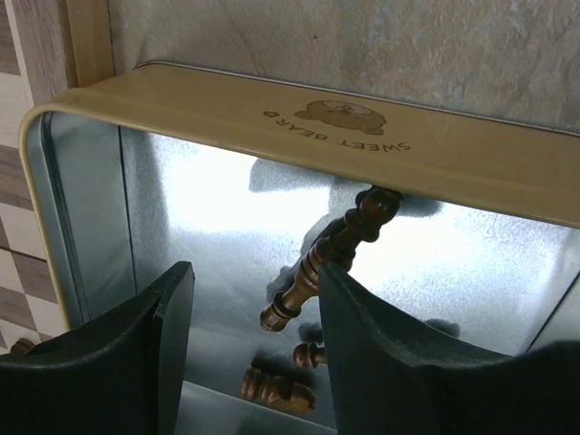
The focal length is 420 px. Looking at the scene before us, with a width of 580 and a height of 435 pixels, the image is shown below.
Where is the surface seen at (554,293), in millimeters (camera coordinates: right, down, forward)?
(97, 28, 158)

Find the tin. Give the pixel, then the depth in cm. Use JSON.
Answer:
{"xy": [420, 154], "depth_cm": 10.7}

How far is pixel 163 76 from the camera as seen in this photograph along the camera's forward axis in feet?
0.454

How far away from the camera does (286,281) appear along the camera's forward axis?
0.187 metres

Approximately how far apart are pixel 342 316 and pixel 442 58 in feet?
0.280

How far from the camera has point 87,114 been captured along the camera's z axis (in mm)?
106

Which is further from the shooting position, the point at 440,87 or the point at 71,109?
the point at 440,87

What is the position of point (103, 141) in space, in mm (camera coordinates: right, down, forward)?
(-72, -30, 156)

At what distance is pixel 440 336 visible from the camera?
0.085 m

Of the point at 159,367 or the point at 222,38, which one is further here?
the point at 222,38

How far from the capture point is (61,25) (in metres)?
0.130

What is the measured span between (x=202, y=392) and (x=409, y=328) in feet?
0.621

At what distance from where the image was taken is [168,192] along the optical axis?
178 millimetres

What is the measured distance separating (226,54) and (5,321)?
20.2 centimetres

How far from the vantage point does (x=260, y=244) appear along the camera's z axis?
0.592ft

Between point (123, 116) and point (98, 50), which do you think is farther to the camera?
point (98, 50)

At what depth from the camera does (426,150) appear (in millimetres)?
110

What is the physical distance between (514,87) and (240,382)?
0.193 m
